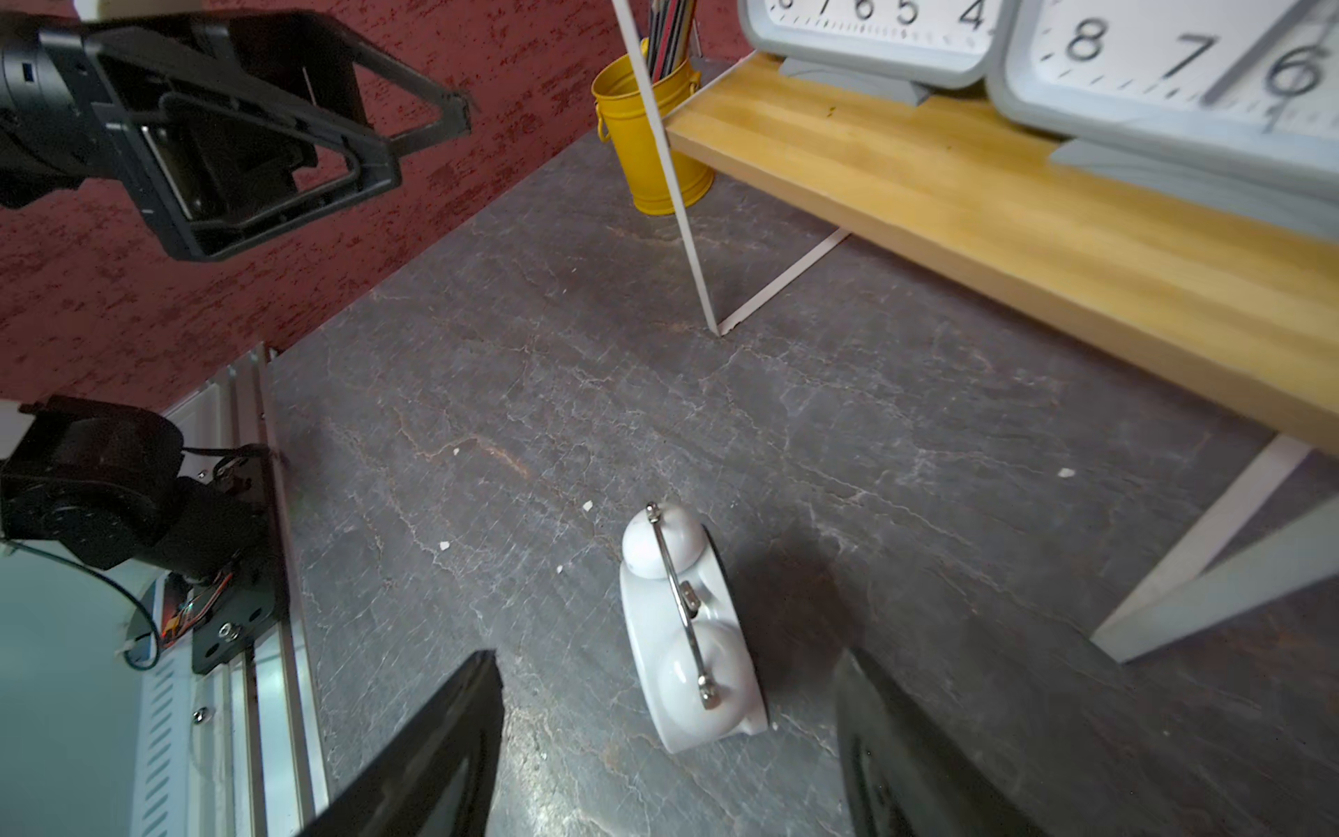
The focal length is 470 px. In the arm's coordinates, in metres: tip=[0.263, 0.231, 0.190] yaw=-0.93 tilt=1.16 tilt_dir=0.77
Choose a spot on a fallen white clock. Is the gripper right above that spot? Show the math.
Fallen white clock: pixel (688, 637)
Going straight down, the gripper lands at: (740, 736)
Gap right in the image ≈ -0.013 m
Gap up in the image ≈ 0.027 m
Image right, in the arm's axes = (cos(yaw), sin(yaw)) = (cos(-0.93), sin(-0.93)) = (0.598, -0.802)
Image up, in the arm's axes = (-sin(yaw), cos(yaw)) = (0.802, 0.598)
Move = gap right * image right + gap up * image up = -0.013 * (0.598, -0.802) + 0.027 * (0.802, 0.598) = (0.014, 0.027) m
Goal = tip + move = (0.263, 0.231) + (0.014, 0.027) = (0.277, 0.258) m
Distance to move = sqrt(0.014^2 + 0.027^2) = 0.030 m
Lined up (within 0.02 m)? 0.030 >= 0.02, so no
